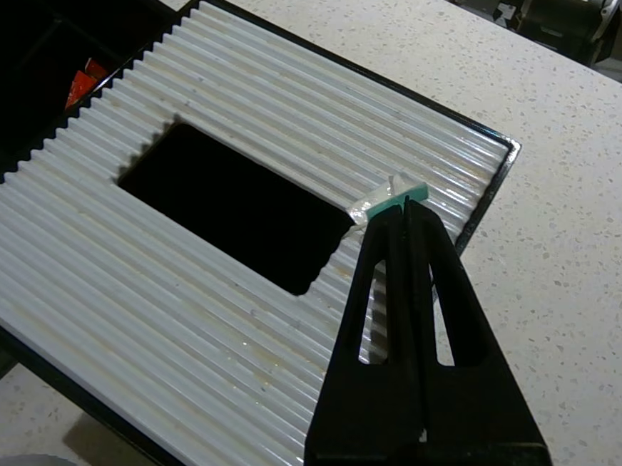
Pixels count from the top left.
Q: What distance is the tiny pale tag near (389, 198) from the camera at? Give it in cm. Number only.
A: 13.5
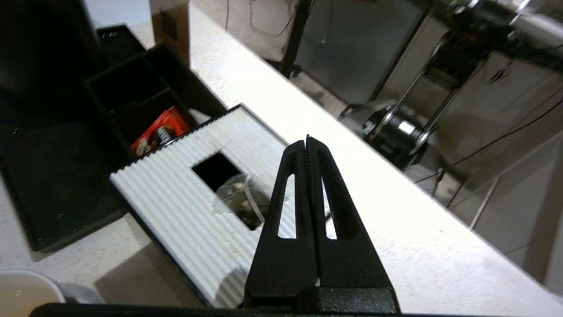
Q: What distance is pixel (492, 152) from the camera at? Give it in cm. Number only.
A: 133.8
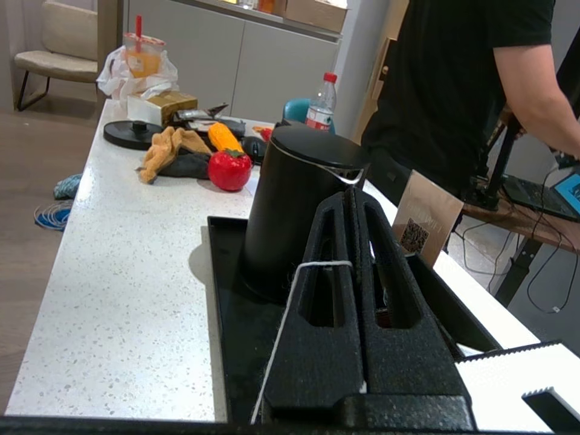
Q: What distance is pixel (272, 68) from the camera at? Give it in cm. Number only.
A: 202.6
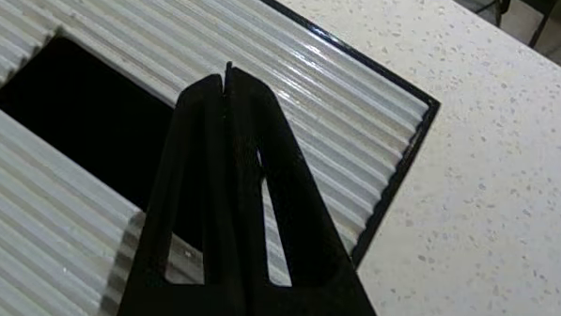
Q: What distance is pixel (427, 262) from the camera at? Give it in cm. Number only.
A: 34.4
